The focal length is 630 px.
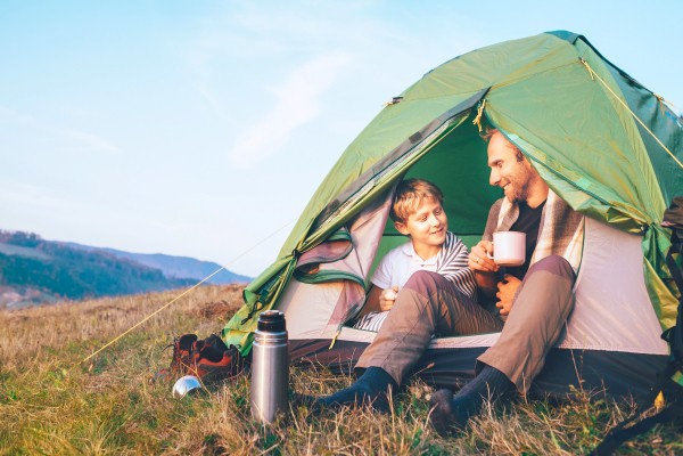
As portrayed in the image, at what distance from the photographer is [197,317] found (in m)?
5.90

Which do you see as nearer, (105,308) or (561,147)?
(561,147)

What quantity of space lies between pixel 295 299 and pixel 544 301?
1481mm

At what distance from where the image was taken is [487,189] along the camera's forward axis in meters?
5.20

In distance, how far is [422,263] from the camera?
12.3 ft

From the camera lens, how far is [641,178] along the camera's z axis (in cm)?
311

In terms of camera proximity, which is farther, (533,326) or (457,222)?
(457,222)

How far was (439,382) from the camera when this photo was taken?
124 inches

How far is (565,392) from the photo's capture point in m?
2.83

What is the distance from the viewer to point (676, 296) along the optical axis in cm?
269

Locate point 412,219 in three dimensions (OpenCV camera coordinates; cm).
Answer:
(42, -5, 374)

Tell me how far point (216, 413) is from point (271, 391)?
10.4 inches

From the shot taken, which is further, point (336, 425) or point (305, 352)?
point (305, 352)

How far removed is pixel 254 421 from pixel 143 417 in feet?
2.34

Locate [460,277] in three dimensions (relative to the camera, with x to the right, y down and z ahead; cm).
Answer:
(67, 28, 354)

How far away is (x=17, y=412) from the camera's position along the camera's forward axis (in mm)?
3055

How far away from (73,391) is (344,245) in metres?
1.65

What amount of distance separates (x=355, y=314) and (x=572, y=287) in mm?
1239

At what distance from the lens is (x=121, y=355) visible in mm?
4500

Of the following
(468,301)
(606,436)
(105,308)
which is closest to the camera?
(606,436)

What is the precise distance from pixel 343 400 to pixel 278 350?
1.17ft

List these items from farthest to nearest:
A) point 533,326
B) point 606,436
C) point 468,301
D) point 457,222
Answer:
point 457,222 → point 468,301 → point 533,326 → point 606,436

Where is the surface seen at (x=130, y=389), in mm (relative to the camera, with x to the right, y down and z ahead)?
(-1080, 824, 3225)
